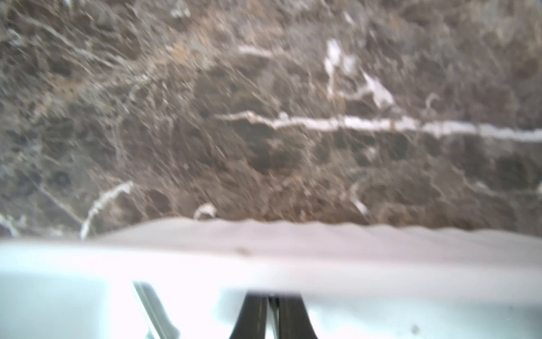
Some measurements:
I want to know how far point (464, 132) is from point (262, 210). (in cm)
About 11.1 centimetres
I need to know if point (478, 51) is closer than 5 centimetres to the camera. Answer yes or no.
No
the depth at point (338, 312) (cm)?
About 9.7 centimetres
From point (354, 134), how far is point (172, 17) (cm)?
About 11.4 centimetres
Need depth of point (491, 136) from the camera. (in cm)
About 9.8 centimetres
